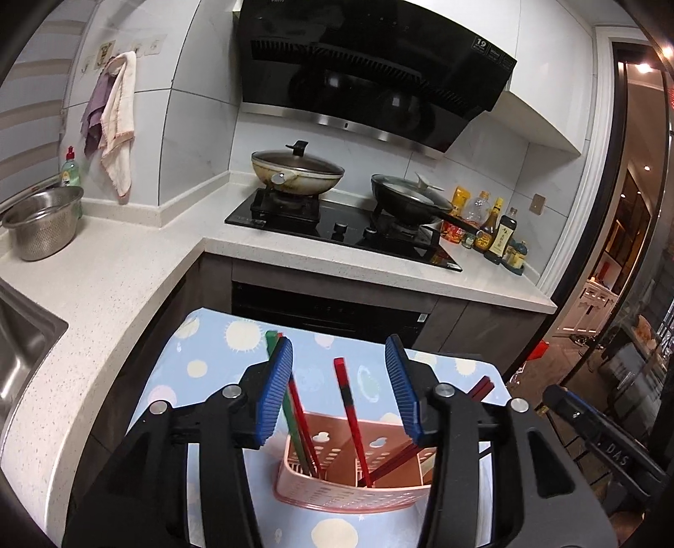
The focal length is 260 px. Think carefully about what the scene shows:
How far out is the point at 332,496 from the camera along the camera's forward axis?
16.4 centimetres

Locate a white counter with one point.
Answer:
(105,278)

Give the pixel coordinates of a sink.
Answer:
[16, 350]

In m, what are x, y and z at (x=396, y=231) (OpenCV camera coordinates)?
(0.209, -0.151, 0.899)

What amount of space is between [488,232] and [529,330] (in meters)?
0.48

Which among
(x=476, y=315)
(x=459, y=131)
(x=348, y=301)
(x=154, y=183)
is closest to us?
(x=154, y=183)

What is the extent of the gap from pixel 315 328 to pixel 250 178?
28.86 inches

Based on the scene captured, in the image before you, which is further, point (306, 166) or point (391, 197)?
point (391, 197)

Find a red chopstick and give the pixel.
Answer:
[351, 421]

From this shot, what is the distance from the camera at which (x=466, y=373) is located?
467mm

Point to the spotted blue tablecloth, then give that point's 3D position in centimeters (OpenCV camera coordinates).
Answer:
(202,366), at (-20.7, 14.3, 34.0)

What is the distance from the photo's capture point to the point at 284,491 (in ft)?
0.61

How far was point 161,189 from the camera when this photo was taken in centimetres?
51.8

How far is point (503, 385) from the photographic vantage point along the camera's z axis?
46.2 centimetres

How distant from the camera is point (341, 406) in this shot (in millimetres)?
354

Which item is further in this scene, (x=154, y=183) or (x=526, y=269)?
(x=526, y=269)

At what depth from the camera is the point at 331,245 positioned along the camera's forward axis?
2.319 ft

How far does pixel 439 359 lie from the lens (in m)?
0.48

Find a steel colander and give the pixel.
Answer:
(42,223)

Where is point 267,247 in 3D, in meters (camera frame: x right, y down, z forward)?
(-0.168, -0.062, 0.606)

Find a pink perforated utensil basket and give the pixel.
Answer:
(346,493)

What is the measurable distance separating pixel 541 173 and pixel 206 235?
145.4 cm

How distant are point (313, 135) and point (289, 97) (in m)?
0.21
